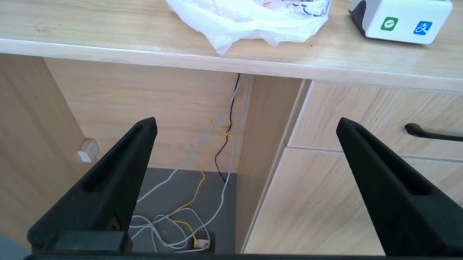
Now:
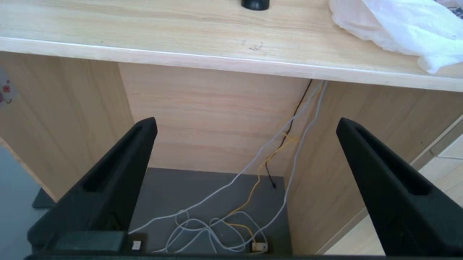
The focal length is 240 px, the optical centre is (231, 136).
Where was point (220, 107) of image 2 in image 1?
[156, 102]
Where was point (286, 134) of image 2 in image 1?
[228, 129]
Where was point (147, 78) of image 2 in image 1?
[76, 72]
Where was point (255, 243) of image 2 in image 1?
[196, 240]
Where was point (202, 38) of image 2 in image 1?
out of view
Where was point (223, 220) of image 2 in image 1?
[168, 217]
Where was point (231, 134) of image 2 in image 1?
[174, 130]
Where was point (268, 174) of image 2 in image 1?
[217, 170]
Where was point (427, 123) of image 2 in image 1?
[283, 113]
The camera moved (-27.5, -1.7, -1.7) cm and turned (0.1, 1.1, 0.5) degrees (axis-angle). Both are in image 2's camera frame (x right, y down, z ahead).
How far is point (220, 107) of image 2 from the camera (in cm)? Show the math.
Match in image 1: (156, 102)
Lens distortion: small
Without the rotation = (156, 102) rotated by (-0.1, -1.1, -0.5) degrees = (151, 103)
Parallax in x = 151 − 220 = -69 px
Pixels from centre = 151 − 231 = -80 px
Depth = (focal length × move right − pixels from centre × move ahead) ÷ parallax = (240 × (-27.5) − (-80) × (-1.7)) ÷ (-69) = (-6600 − 136) ÷ (-69) = -6736 ÷ (-69) = 97.6 cm
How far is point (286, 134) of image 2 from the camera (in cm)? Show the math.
Match in image 1: (228, 129)
Lens distortion: small
Without the rotation = (228, 129) rotated by (-0.1, -1.1, -0.5) degrees = (223, 129)
Parallax in x = 223 − 286 = -63 px
Pixels from centre = 223 − 231 = -8 px
Depth = (focal length × move right − pixels from centre × move ahead) ÷ parallax = (240 × (-27.5) − (-8) × (-1.7)) ÷ (-63) = (-6600 − 13.6) ÷ (-63) = -6613.6 ÷ (-63) = 105.0 cm
